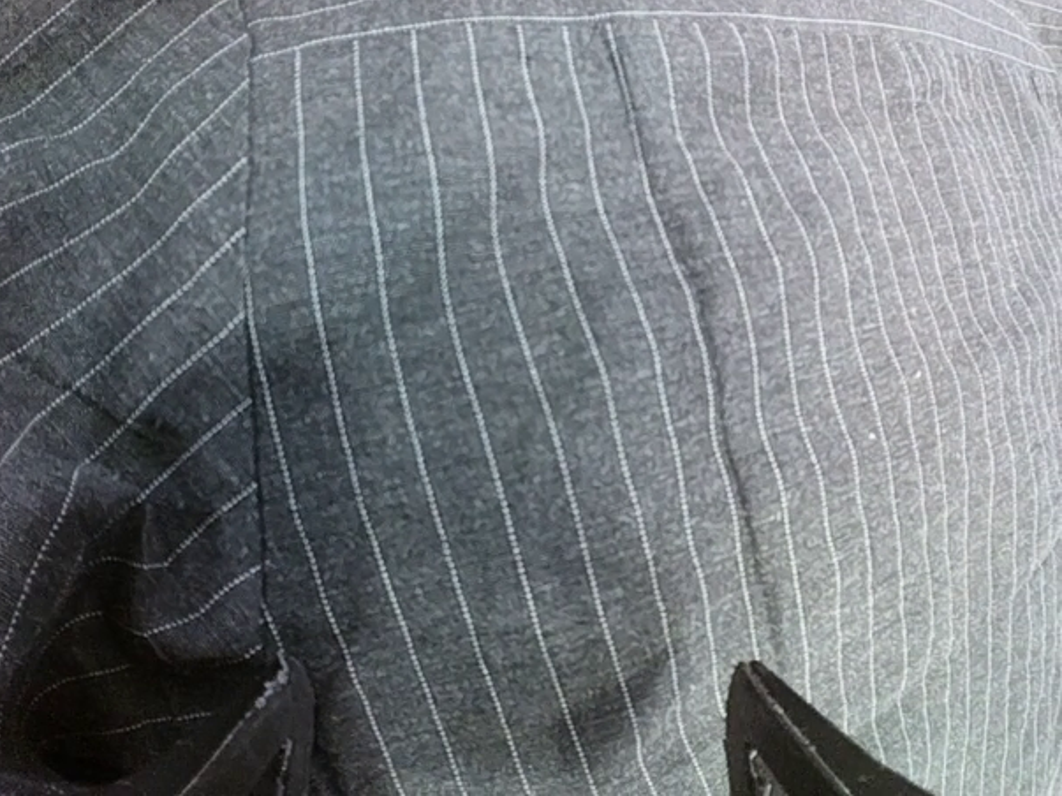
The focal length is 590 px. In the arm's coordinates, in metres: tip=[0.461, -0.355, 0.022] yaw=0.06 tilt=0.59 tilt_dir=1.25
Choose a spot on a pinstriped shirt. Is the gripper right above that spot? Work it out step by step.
Pinstriped shirt: at (520, 342)
Going straight down, the gripper lands at: (505, 677)
Offset right in the image ≈ 0.002 m
Offset up in the image ≈ 0.063 m
Image right, in the arm's axes = (cos(yaw), sin(yaw)) = (cos(0.06), sin(0.06)) = (0.998, 0.060)
Image up, in the arm's axes = (-sin(yaw), cos(yaw)) = (-0.060, 0.998)
Move = offset right × image right + offset up × image up = 0.002 × (0.998, 0.060) + 0.063 × (-0.060, 0.998) = (-0.002, 0.063) m
Target = tip + move = (0.461, -0.355) + (-0.002, 0.063) = (0.459, -0.292) m
Distance to move = √((-0.002)² + 0.063²) = 0.063 m
Lined up (within 0.02 m)? 0.063 ≥ 0.02, so no
